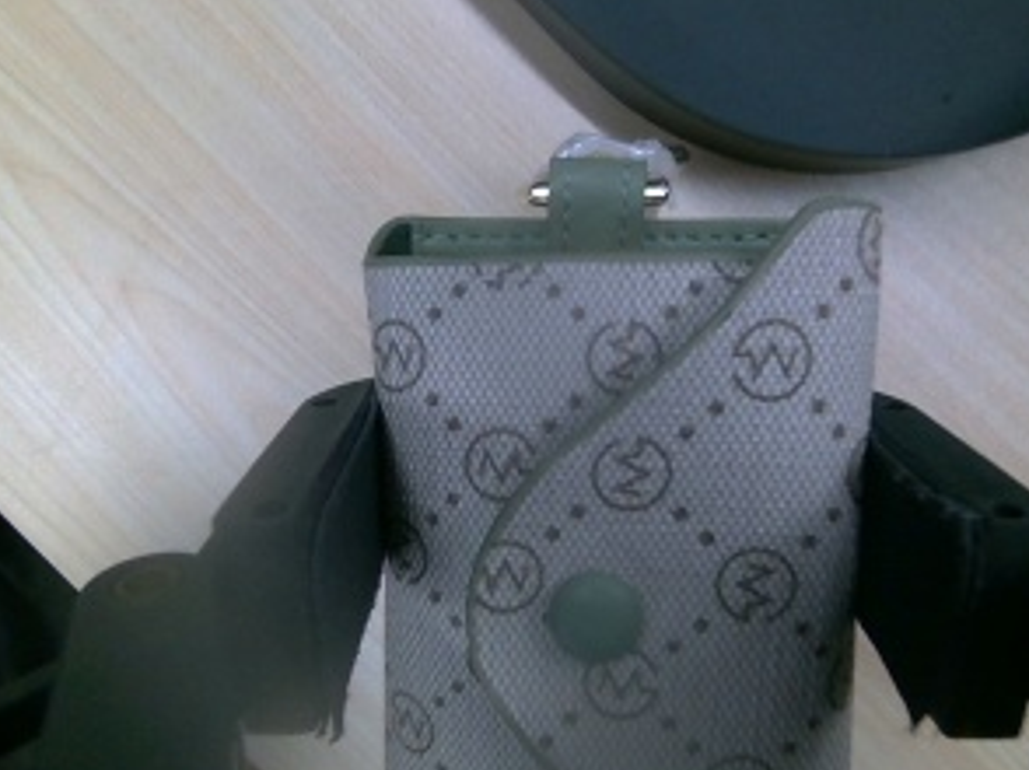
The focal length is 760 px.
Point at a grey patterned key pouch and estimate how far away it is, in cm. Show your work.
Location: (621, 351)
Endpoints: (397, 483), (855, 483)
Size in the image = 855 − 397 = 458 px
Physical size ≈ 4.6 cm
Distance = focal length × physical size / size in the image = 760 × 4.6 / 458 = 7.6 cm
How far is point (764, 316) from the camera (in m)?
0.068
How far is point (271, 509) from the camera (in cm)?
6.8
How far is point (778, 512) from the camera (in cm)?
7.1
